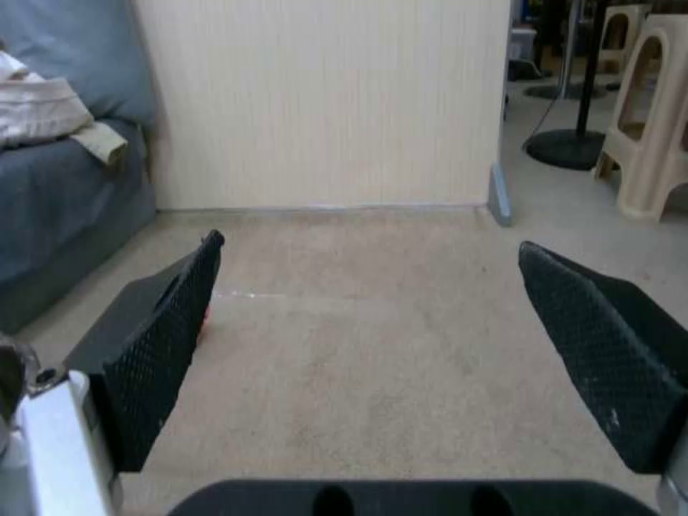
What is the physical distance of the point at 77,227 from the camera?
911mm

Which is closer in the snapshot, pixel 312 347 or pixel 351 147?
pixel 312 347

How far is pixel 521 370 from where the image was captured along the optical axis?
64.1 centimetres

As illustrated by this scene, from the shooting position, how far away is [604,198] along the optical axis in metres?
1.175

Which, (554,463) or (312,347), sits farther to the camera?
(312,347)

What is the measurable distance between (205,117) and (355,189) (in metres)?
0.540

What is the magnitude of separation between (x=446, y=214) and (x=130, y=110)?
3.407 ft

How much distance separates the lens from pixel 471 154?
114.1 centimetres

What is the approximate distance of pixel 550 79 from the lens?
308.1cm

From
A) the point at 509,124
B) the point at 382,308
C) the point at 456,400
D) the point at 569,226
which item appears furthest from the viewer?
the point at 509,124

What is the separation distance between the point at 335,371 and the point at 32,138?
869mm

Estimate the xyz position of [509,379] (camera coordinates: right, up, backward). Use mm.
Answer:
(296, -164, -629)

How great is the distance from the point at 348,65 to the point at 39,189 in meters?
0.847

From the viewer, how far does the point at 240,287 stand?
912mm

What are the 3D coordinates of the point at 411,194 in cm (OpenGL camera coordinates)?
(22.7, 16.5, -120.4)

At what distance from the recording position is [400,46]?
105.5 cm

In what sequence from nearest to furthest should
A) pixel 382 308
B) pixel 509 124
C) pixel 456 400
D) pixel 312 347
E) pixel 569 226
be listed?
1. pixel 456 400
2. pixel 312 347
3. pixel 382 308
4. pixel 569 226
5. pixel 509 124

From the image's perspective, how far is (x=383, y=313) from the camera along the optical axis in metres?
0.797

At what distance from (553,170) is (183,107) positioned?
1.415 m

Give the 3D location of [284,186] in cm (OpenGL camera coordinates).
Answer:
(-21.2, 19.0, -123.7)

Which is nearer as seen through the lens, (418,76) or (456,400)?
(456,400)

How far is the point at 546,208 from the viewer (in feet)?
3.769

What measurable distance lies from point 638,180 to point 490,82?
0.496 m
